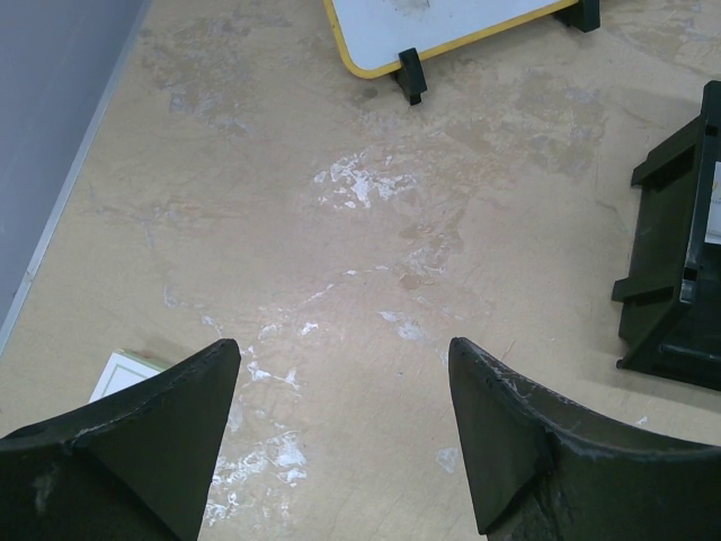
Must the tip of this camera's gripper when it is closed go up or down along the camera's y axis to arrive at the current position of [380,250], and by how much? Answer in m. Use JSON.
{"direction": "up", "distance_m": 0.042}

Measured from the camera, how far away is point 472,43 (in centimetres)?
35.7

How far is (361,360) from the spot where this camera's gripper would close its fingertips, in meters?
0.17

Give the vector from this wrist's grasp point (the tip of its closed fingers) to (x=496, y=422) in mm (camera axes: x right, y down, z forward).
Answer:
(37, 8, -51)

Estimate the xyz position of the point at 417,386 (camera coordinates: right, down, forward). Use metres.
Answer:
(0.036, 0.079, 0.311)

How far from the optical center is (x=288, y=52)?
361mm

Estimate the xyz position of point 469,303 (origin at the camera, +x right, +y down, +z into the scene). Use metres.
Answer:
(0.075, 0.021, 0.320)

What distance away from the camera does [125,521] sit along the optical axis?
3.03 inches

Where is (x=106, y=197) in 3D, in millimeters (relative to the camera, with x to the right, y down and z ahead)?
(-206, -61, 345)

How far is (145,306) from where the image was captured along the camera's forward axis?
0.33 meters

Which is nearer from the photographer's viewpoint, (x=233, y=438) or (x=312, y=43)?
(x=233, y=438)

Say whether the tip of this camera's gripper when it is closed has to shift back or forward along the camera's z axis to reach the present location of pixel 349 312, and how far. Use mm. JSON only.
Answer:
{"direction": "forward", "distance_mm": 174}

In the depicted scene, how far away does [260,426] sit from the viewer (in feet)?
1.02

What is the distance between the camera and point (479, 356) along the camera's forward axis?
12.0 cm

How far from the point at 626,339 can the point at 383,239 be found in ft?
0.60

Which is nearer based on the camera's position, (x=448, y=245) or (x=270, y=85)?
(x=448, y=245)

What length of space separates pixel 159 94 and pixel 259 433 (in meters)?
0.28

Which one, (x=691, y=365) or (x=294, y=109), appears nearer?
(x=691, y=365)

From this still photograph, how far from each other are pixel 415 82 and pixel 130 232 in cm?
24.5

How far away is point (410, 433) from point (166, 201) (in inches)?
10.05

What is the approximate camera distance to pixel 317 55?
36.0 cm

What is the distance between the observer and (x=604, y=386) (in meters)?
0.31

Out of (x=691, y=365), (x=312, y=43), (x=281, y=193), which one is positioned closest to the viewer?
(x=691, y=365)

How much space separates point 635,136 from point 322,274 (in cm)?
26.6

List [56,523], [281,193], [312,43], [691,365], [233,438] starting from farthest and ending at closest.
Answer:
[312,43] → [281,193] → [233,438] → [691,365] → [56,523]

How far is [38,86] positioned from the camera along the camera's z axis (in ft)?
1.08

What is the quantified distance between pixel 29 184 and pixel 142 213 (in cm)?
9.2
